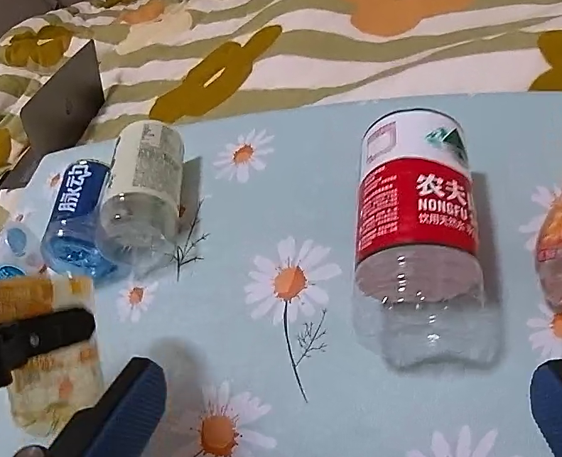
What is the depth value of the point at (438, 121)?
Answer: 220 millimetres
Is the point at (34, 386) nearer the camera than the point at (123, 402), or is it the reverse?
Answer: the point at (123, 402)
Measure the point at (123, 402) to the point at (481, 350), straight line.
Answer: 175 millimetres
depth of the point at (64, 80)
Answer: 868 millimetres
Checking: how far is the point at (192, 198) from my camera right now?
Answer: 353 millimetres
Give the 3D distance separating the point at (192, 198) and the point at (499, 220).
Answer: 234 millimetres
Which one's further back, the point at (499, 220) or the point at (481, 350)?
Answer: the point at (499, 220)
